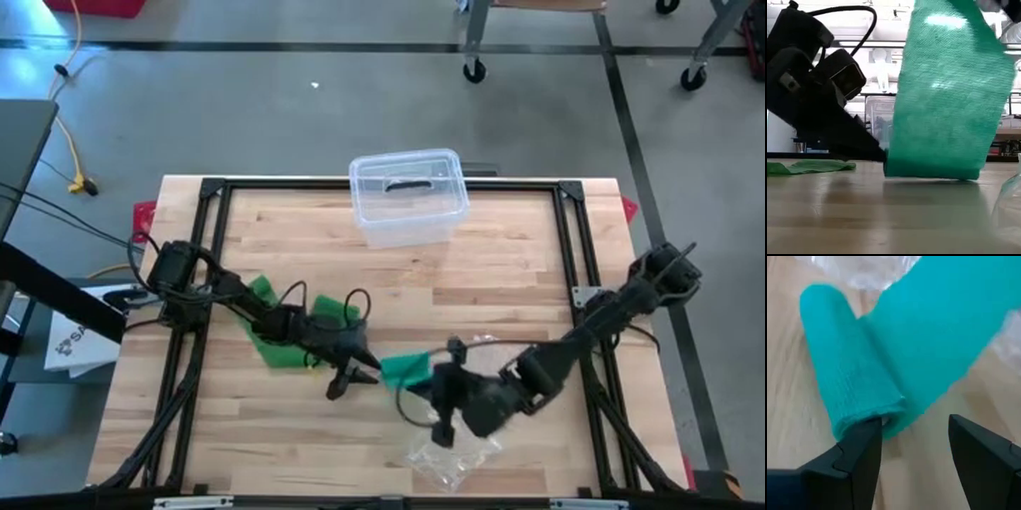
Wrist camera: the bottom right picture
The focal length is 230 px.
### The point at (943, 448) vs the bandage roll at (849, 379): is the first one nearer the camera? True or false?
false

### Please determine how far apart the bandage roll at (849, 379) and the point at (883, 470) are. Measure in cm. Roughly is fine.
about 5 cm

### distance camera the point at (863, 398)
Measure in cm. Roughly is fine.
about 11 cm

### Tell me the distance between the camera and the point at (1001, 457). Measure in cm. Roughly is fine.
about 6 cm

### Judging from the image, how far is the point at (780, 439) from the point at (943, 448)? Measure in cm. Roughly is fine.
about 10 cm

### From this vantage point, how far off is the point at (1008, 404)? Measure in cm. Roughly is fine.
about 20 cm

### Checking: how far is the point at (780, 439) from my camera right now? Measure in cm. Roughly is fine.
about 12 cm

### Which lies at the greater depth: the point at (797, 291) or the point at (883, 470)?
the point at (797, 291)

